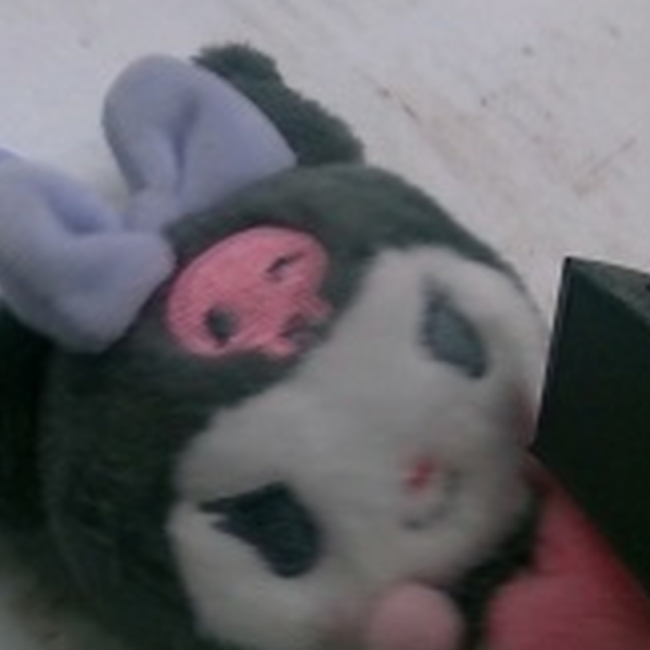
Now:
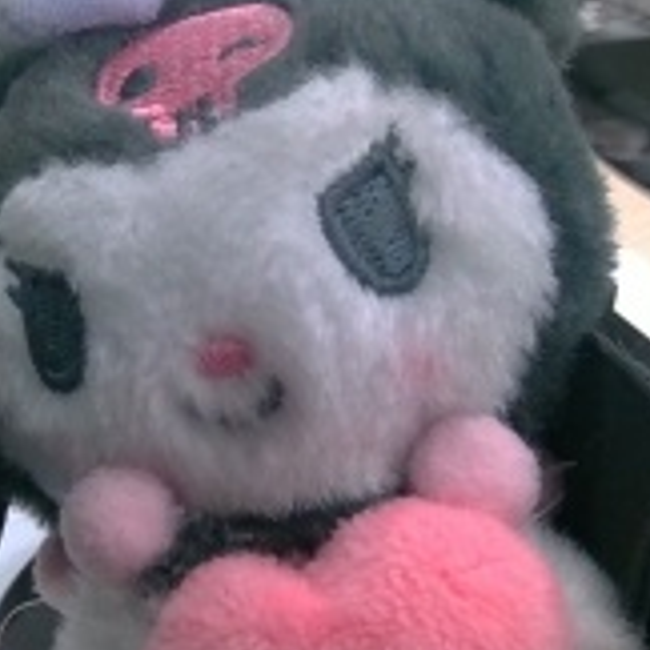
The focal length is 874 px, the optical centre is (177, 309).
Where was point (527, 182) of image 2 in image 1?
moved
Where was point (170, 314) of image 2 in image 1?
moved
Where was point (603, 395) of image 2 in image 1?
on the gripper
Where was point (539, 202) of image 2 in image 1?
moved
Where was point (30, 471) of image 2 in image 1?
on the gripper
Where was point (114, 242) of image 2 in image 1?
moved
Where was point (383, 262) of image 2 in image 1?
moved
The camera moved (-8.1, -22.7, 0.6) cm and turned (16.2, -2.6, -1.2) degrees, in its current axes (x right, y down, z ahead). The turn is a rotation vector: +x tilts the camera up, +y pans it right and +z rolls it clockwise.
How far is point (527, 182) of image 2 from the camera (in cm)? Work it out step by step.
Same point in image 1: it moved, so can't triangulate
Depth: about 8.4 cm
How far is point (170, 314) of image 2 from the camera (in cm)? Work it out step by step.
Same point in image 1: it moved, so can't triangulate
Depth: about 8.1 cm
